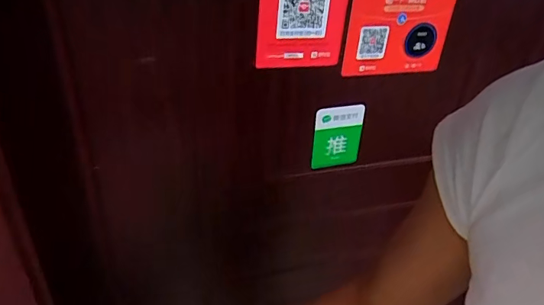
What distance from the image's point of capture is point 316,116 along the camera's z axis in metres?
0.67

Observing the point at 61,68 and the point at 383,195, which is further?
the point at 383,195

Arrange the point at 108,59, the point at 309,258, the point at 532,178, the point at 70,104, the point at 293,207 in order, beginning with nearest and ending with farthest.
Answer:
the point at 532,178 → the point at 108,59 → the point at 70,104 → the point at 293,207 → the point at 309,258

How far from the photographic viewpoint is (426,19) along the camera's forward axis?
2.080 feet

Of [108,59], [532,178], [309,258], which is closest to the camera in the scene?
[532,178]

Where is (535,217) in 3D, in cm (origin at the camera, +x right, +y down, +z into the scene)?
(14.5, 3.6, 24.7)

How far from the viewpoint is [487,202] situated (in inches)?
11.01

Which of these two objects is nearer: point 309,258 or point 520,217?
point 520,217

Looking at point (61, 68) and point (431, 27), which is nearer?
point (61, 68)

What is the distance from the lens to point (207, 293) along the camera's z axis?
85.5 cm

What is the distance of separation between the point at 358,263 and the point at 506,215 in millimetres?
654

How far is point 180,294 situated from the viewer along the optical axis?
83.3cm

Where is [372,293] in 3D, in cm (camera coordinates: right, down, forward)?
(9.6, 13.5, 43.2)

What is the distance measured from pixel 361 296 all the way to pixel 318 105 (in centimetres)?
32.3

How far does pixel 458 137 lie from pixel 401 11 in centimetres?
35.1

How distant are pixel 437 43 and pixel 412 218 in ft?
1.19

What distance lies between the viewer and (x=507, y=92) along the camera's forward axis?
10.78 inches

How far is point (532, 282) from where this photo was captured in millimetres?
241

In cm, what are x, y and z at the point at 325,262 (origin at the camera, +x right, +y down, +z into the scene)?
(10.4, 21.5, 87.7)

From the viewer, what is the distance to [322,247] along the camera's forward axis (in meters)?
0.86

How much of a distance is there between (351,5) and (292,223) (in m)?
0.40

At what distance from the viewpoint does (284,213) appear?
79.0 centimetres

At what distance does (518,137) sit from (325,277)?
68.5cm
